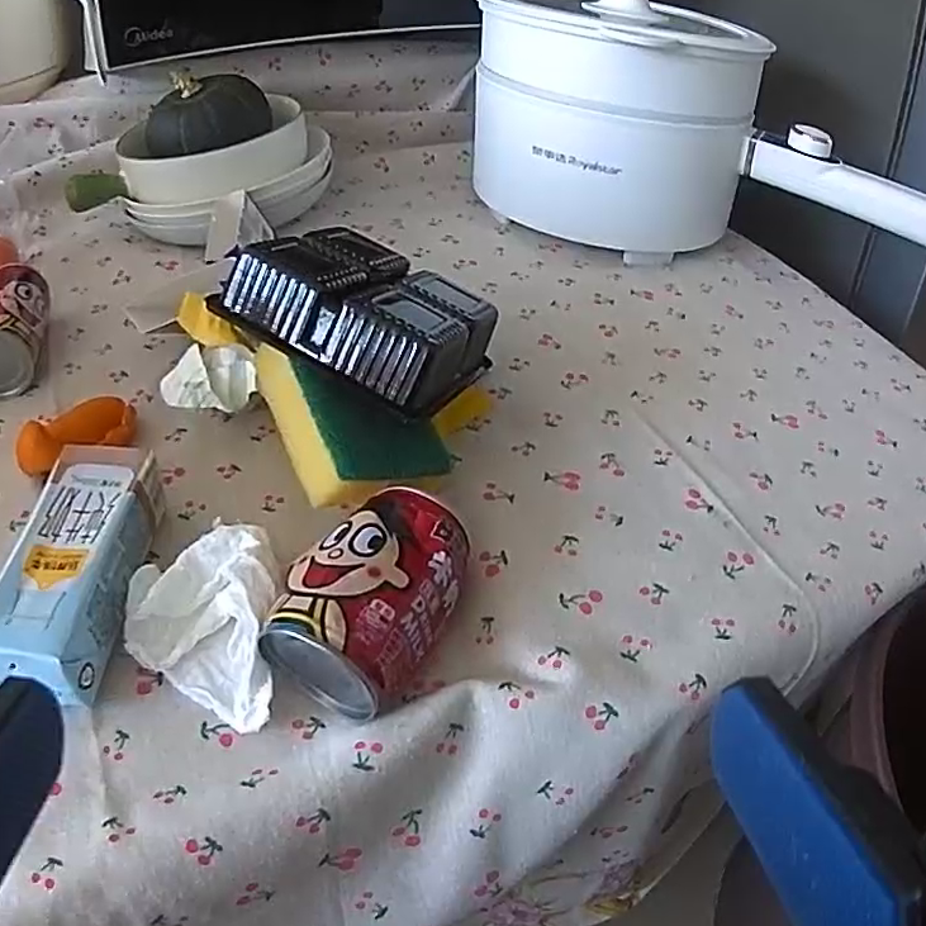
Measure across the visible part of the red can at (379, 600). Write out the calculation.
Physical span ≈ 5.8 cm
Opposite edges: (309, 552), (437, 640)
Apparent span = sqrt((437 - 309)^2 + (640 - 552)^2) = 155 px
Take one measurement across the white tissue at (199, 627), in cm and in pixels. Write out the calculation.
Physical span ≈ 6.7 cm
Opposite edges: (195, 702), (204, 535)
Apparent span = sqrt((204 - 195)^2 + (702 - 535)^2) = 167 px
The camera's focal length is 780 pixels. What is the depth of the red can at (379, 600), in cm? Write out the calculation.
Depth = focal length * physical span / apparent span = 780 * 5.8 / 155 = 29.2 cm
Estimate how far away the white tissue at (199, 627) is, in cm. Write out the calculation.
Depth = focal length * physical span / apparent span = 780 * 6.7 / 167 = 31.3 cm
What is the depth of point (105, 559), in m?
0.296
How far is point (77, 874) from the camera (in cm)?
22.6
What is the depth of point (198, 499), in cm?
37.2
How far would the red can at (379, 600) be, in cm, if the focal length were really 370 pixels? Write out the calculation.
Depth = focal length * physical span / apparent span = 370 * 5.8 / 155 = 13.8 cm
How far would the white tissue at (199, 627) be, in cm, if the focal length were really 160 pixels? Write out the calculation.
Depth = focal length * physical span / apparent span = 160 * 6.7 / 167 = 6.4 cm
